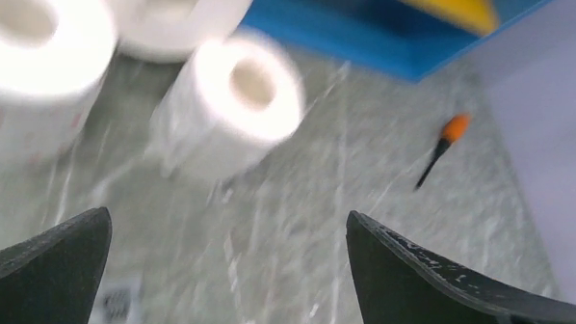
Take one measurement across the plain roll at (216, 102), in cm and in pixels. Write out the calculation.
Actual size ≈ 9.6 cm
Edge pixels: (186, 65), (263, 159)
Size in pixels = sqrt((263 - 186)^2 + (159 - 65)^2) = 122 px
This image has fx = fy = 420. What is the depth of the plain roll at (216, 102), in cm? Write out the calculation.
Distance from the camera = focal length * actual size / size in pixels = 420 * 9.6 / 122 = 33.0 cm
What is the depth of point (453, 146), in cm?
65.5
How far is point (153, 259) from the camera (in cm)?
35.0
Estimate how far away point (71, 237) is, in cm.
11.6
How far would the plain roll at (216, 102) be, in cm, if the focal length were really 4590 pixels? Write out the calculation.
Distance from the camera = focal length * actual size / size in pixels = 4590 * 9.6 / 122 = 361.2 cm
